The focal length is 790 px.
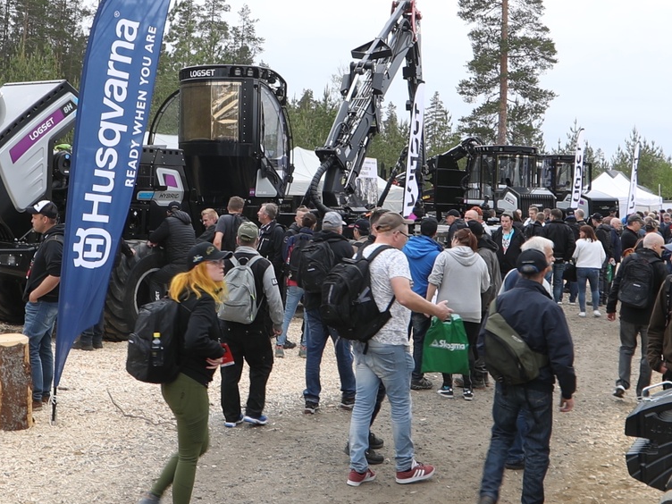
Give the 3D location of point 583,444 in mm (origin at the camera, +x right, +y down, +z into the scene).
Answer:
(2157, 1672, 6920)

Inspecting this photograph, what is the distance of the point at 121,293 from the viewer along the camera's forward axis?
33.0 ft

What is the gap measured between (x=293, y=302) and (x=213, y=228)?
5.10 ft

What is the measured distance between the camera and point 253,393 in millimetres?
7052

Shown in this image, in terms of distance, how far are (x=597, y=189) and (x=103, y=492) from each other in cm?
3923

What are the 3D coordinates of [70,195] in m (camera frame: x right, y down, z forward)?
(-2.13, -0.46, 6.36)

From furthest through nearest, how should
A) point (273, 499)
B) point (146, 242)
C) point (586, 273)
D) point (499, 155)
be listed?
point (499, 155)
point (586, 273)
point (146, 242)
point (273, 499)

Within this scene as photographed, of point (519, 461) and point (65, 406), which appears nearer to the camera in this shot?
point (519, 461)

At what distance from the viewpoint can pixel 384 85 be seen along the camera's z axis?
1513cm

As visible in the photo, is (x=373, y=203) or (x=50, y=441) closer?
(x=50, y=441)

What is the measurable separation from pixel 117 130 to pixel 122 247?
3574mm

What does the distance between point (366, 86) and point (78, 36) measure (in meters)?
33.5

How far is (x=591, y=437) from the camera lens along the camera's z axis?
23.4 feet

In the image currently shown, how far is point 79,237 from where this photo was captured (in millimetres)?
6440

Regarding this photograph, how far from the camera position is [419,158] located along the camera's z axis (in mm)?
14640

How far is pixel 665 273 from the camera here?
314 inches

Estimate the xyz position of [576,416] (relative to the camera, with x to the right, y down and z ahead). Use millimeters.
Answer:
(2366, 1617, 7807)

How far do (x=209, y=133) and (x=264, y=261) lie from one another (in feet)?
19.3

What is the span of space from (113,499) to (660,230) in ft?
49.5

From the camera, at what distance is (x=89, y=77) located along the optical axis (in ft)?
20.8

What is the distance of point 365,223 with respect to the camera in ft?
31.3

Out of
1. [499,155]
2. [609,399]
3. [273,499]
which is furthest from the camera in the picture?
[499,155]
